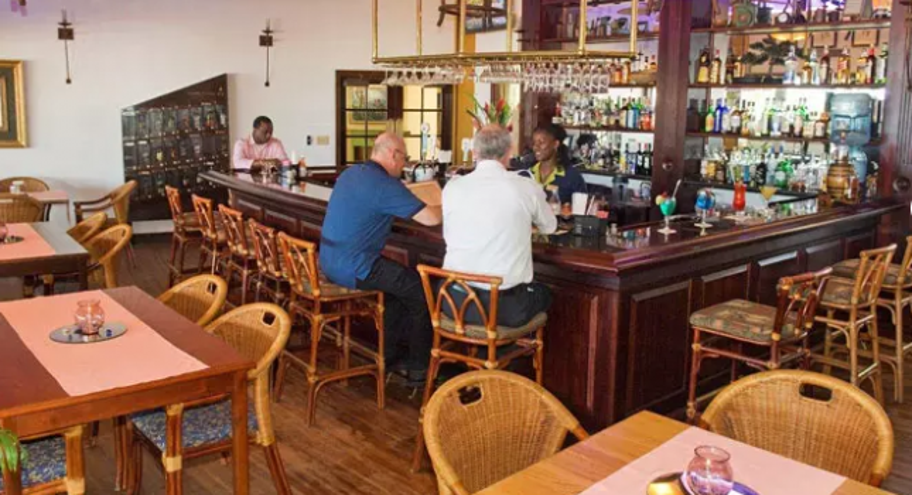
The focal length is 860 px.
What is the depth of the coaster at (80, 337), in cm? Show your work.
Edges: (49, 336), (127, 330)
True size ≈ 27.9 cm
Apparent size = √((127 - 49)² + (336 - 330)²) = 78 px
Distance from the camera = focal length × true size / apparent size = 860 × 27.9 / 78 = 307.6 cm
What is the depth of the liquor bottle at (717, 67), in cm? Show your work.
Edges: (718, 49), (716, 84)
True size ≈ 29.5 cm
Apparent size = √((718 - 716)² + (84 - 49)²) = 35 px
Distance from the camera = focal length × true size / apparent size = 860 × 29.5 / 35 = 724.9 cm
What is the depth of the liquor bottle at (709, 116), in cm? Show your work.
Edges: (711, 104), (708, 132)
True size ≈ 24.2 cm
Apparent size = √((711 - 708)² + (132 - 104)²) = 28 px
Distance from the camera = focal length × true size / apparent size = 860 × 24.2 / 28 = 743.3 cm
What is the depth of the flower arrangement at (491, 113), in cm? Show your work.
Edges: (466, 112), (511, 112)
True size ≈ 35.5 cm
Apparent size = 511 - 466 = 45 px
Distance from the camera = focal length × true size / apparent size = 860 × 35.5 / 45 = 678.4 cm
